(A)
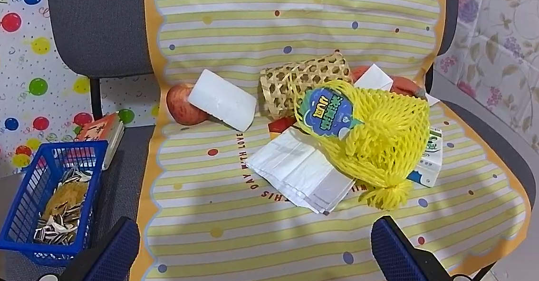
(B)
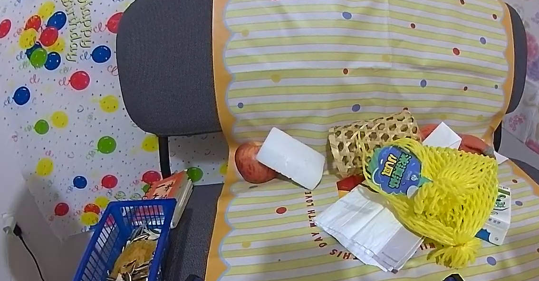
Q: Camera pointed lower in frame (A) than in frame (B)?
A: yes
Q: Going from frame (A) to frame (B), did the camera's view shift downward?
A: no
